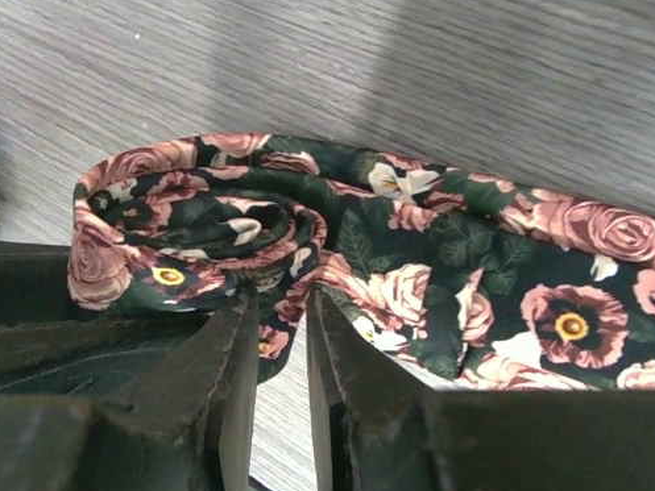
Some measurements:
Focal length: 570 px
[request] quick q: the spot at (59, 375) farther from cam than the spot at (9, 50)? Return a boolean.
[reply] False
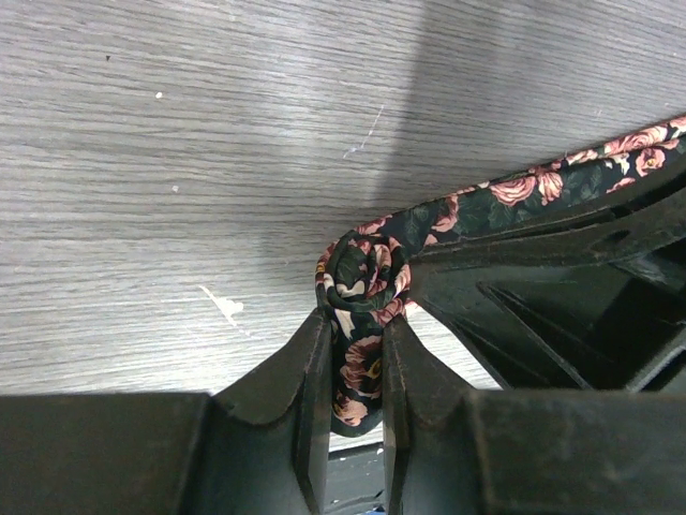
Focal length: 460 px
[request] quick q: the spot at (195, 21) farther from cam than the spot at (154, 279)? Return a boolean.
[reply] False
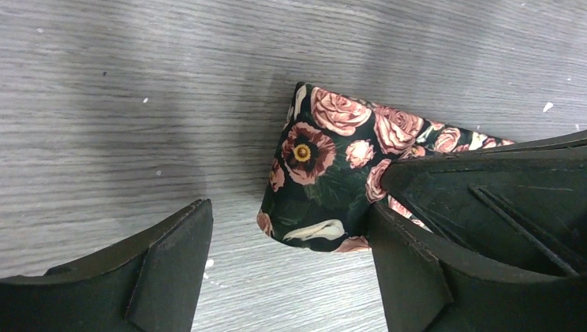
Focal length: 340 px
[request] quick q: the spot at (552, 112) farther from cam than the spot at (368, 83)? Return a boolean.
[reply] True
